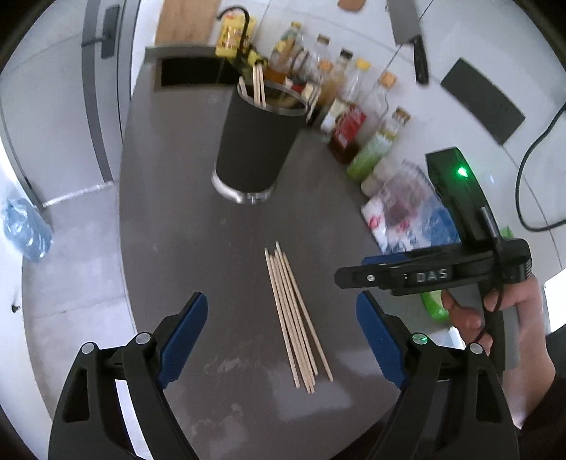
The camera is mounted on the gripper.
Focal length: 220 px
camera depth of pixel (x=368, y=117) (mm): 438
pixel (x=217, y=203) z-depth (mm): 326
further back: the black holder seen at (x=258, y=142) or pixel (x=391, y=174): pixel (x=391, y=174)
distance from camera to pixel (x=163, y=138) (mm): 357
pixel (x=261, y=308) depth (mm): 269
real distance the black holder seen at (x=258, y=142) to pixel (x=217, y=203) (mm): 120
extra camera distance pixel (x=414, y=231) compared to pixel (x=250, y=265) (mm): 66
